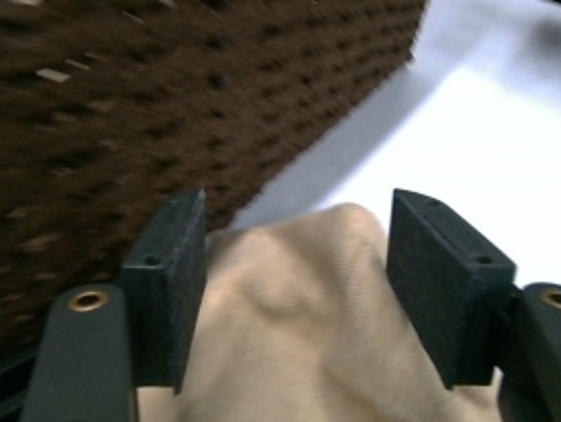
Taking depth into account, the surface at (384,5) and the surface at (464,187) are 10.3 centimeters apart.
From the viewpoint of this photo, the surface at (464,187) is 23.3 centimeters away.
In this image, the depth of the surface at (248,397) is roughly 13.7 centimeters.
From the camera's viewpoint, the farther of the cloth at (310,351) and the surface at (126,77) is the cloth at (310,351).
